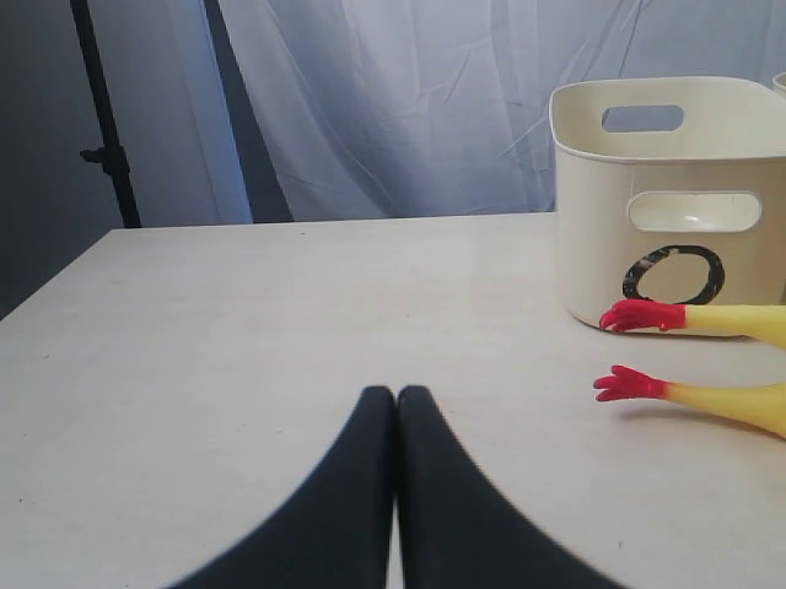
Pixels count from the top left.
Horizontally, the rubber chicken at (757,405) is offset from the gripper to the right.
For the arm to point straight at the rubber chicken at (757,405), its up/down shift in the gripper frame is 12.6 cm down.
